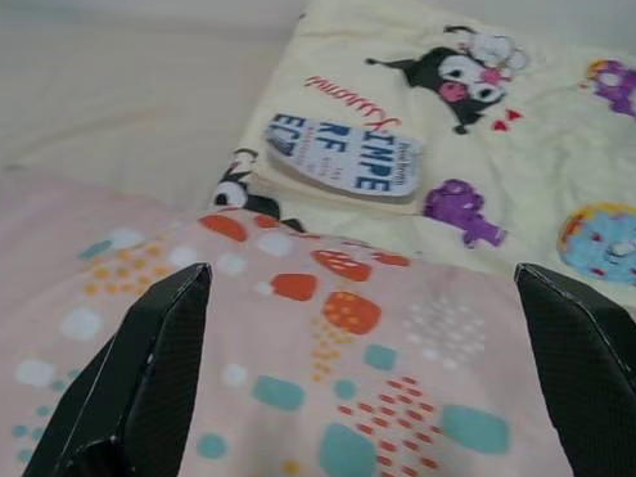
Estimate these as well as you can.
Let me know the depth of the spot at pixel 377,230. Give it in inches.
22.6 in
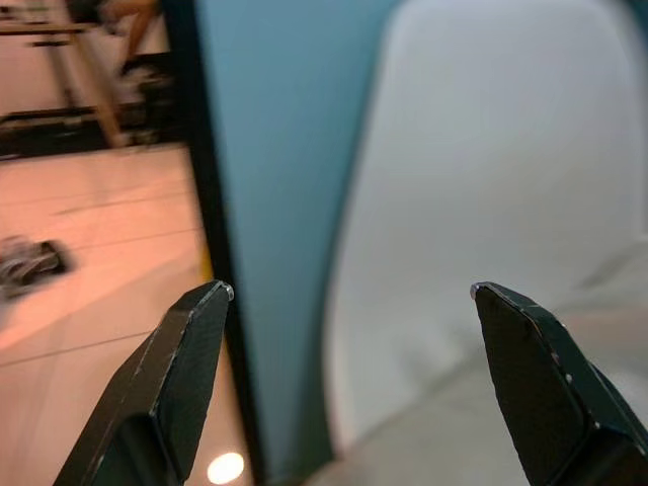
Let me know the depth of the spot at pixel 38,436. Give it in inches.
33.7 in
